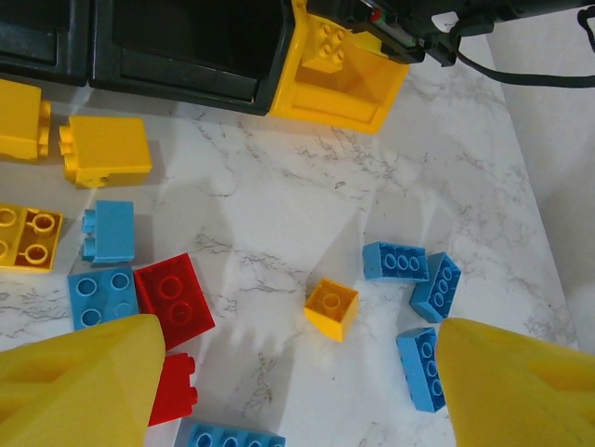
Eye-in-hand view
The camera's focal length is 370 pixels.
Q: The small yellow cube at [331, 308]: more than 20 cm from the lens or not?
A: yes
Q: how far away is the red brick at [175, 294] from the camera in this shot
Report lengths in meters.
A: I'd say 0.213 m.
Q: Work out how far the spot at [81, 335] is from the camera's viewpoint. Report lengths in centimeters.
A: Close to 7.9 cm.
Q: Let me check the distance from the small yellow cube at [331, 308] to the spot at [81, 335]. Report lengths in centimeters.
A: I get 21.0 cm.
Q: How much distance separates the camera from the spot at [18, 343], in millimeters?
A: That's 183 mm.
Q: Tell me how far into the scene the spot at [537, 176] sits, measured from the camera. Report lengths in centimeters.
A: Maybe 60.2 cm.
